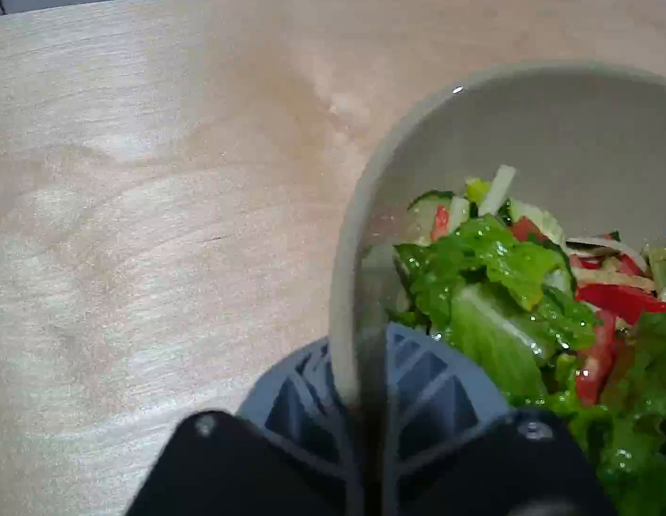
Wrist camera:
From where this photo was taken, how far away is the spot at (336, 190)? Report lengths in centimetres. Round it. 24 centimetres.
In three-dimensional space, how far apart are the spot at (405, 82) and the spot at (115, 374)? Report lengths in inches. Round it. 9 inches.
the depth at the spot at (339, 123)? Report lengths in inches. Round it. 11 inches.
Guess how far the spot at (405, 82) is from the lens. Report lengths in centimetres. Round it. 30 centimetres.
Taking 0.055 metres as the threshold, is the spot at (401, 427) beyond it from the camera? Yes.
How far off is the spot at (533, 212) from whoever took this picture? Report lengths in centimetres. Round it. 18 centimetres.
